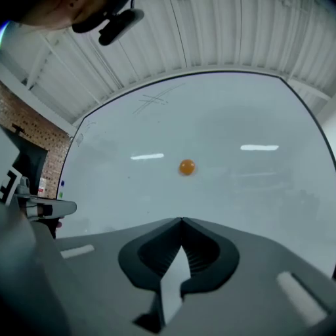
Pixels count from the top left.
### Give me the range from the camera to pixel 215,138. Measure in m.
0.205

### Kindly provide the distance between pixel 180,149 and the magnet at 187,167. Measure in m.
0.049

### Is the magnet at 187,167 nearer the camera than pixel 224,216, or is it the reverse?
pixel 224,216

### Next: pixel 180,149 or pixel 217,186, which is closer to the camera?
pixel 217,186

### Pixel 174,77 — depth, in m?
0.392

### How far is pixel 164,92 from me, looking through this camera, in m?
0.350

